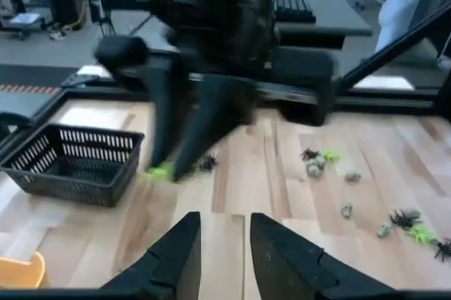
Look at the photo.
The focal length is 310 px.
Prompt: how far do the fingers have to go forward to get to the green spider seen at x=424, y=235
1. 37 centimetres
2. 67 centimetres
3. 120 centimetres
4. 20 centimetres
Response: 4

Prompt: Where's the small black plastic spider seen at x=446, y=248 relative to the claw, left or right?
1. right
2. left
Response: 1

Prompt: As seen by the hand camera, should the hand move up or down to line up on the small black plastic spider seen at x=446, y=248?
1. up
2. down
Response: 2

